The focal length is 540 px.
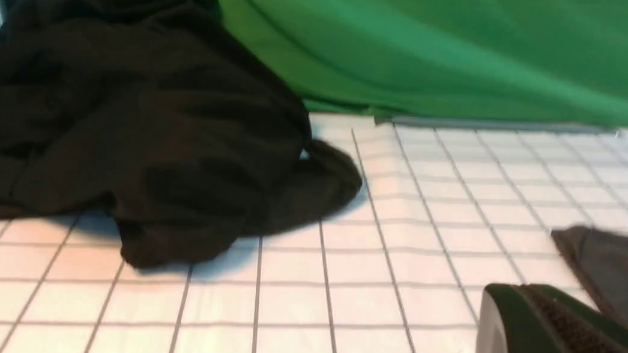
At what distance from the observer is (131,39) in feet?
1.515

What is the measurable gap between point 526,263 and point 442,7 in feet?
1.061

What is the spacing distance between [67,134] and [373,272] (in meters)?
0.262

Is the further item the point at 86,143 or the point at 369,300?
the point at 86,143

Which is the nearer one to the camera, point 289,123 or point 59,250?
point 59,250

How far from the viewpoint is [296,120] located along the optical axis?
50.4 cm

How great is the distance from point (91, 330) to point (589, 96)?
1.969 ft

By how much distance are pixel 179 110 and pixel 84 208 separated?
0.323ft

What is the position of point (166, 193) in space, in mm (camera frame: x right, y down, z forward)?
(-99, 11, 364)

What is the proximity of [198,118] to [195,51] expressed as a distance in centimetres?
8.2

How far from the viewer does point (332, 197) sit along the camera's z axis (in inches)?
17.84

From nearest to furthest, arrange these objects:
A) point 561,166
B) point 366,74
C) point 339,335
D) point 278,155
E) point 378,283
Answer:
point 339,335, point 378,283, point 278,155, point 561,166, point 366,74

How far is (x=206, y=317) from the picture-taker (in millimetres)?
341

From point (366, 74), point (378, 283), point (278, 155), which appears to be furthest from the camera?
point (366, 74)

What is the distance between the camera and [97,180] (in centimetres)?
37.8

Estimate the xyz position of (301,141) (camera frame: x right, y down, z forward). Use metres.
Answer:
(-0.011, -0.031, 0.481)

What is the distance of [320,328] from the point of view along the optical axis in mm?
339

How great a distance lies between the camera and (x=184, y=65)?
44.9cm

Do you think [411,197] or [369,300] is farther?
[411,197]

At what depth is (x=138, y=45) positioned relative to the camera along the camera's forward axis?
1.501 ft

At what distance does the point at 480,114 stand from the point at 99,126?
435 millimetres

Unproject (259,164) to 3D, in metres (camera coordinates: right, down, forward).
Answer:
(-0.042, -0.009, 0.421)

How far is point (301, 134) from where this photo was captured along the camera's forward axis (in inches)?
19.67
